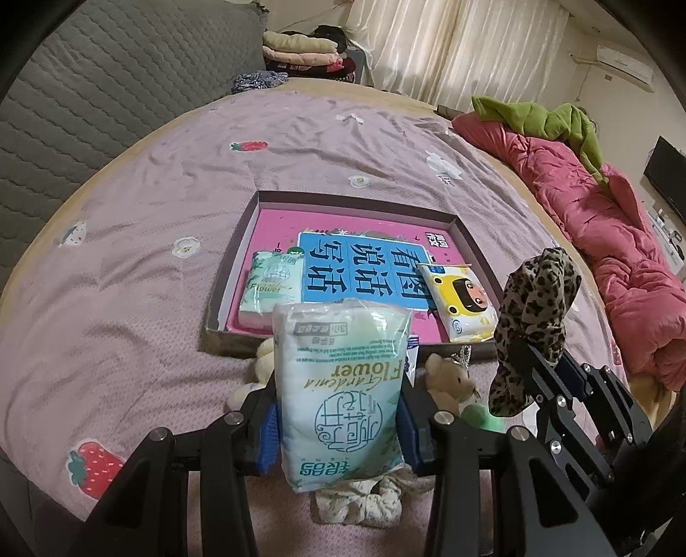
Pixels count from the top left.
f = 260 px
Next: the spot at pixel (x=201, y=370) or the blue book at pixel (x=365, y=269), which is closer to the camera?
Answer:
the spot at pixel (x=201, y=370)
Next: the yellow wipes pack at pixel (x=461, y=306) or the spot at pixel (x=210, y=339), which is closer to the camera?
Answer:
the spot at pixel (x=210, y=339)
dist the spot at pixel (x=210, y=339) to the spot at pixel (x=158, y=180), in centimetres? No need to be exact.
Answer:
35 centimetres
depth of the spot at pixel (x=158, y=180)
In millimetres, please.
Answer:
341 millimetres
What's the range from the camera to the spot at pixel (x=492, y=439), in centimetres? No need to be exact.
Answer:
7 centimetres
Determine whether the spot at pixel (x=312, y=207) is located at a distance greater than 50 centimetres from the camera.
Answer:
nope
